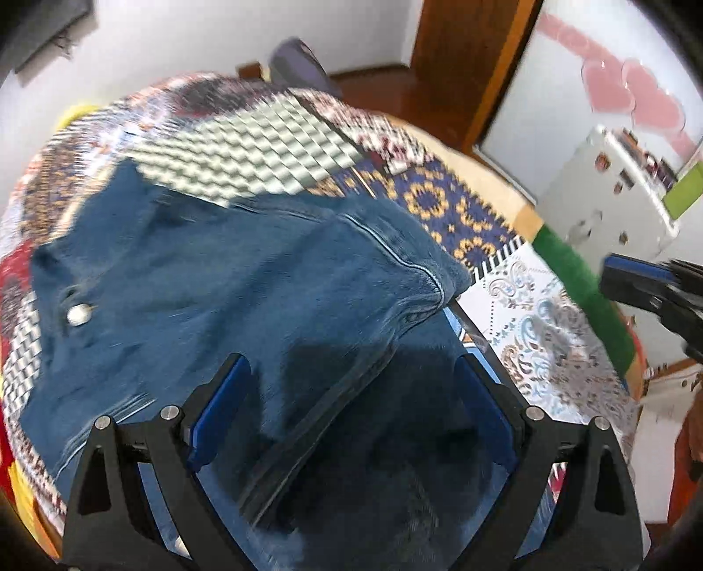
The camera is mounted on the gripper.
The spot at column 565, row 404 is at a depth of 153 millimeters.
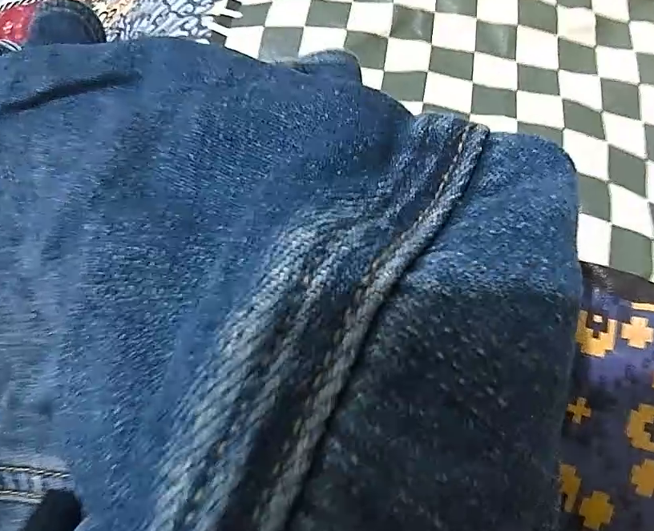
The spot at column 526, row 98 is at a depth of 143 millimeters.
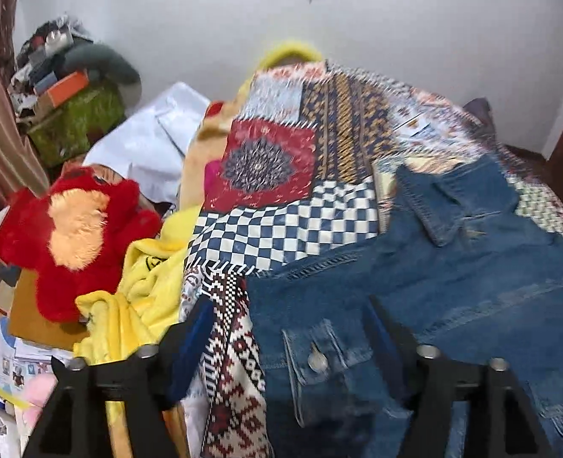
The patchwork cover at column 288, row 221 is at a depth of 313 millimeters.
